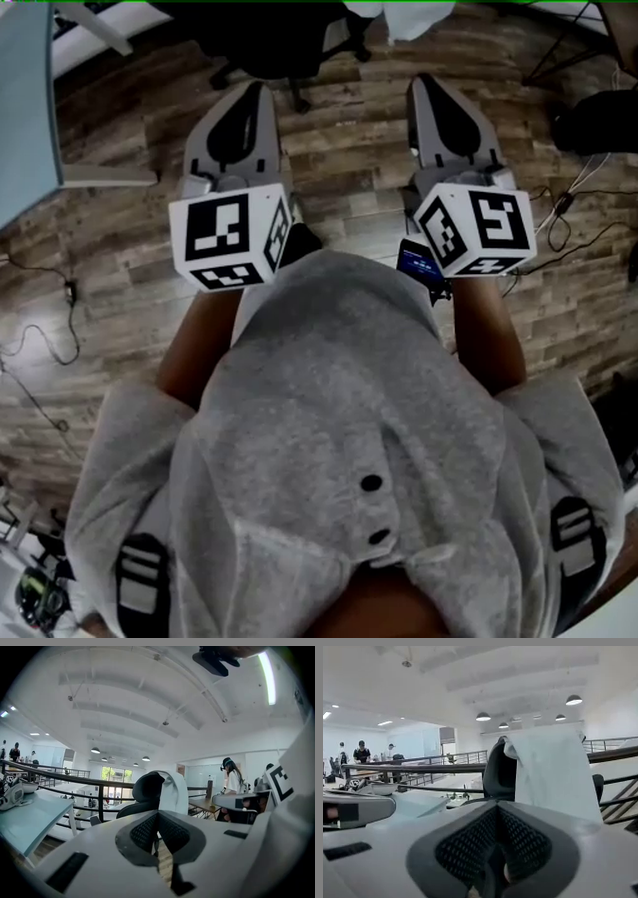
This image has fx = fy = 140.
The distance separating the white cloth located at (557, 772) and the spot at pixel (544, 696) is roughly 21.4 ft.
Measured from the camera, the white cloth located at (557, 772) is 0.8 ft away.
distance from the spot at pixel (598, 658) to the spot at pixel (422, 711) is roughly 21.2 ft
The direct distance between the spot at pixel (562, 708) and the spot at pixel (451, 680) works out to 17.8 ft.
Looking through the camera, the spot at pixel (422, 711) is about 15.6 ft away.
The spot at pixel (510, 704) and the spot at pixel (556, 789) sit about 22.3 ft from each other.
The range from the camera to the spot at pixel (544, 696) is 17.2 ft.
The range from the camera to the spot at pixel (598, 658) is 8.8 ft.
